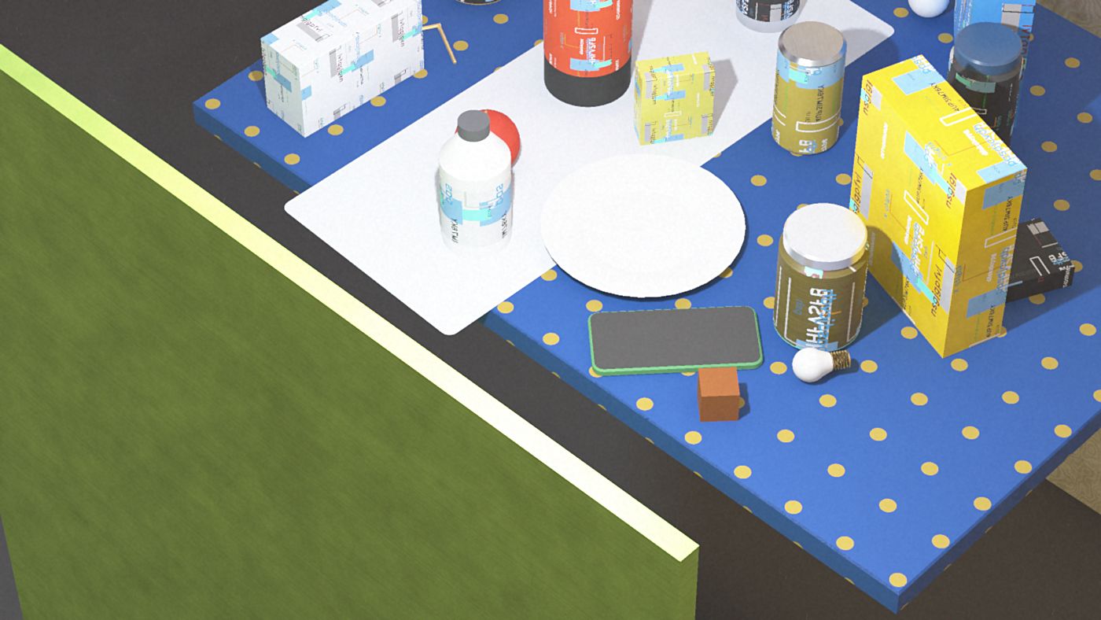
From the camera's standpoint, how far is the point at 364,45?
281.2cm

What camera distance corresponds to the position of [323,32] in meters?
2.80

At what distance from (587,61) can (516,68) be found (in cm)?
11.0

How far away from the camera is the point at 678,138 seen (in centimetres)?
282.1

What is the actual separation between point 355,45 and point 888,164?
1.824 feet

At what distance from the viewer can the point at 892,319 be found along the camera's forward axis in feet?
8.71

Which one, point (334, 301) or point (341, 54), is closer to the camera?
point (334, 301)

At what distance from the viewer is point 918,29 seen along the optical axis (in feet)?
9.65

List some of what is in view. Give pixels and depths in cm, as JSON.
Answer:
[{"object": "can", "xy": [808, 87], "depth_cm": 274.2}, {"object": "jar", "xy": [821, 278], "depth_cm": 254.9}]

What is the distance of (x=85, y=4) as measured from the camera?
4.06 metres

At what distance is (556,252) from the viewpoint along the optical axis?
8.846ft

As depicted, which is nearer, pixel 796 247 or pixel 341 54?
pixel 796 247

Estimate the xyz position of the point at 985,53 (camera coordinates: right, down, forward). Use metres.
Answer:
(0.408, -0.240, 2.685)

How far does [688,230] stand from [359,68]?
372mm

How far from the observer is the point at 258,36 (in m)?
4.01

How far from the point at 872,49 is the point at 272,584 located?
84.3 cm

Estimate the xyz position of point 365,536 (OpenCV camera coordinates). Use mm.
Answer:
(-155, 189, 2391)

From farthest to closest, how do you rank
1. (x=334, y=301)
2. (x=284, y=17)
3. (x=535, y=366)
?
(x=284, y=17) > (x=535, y=366) > (x=334, y=301)
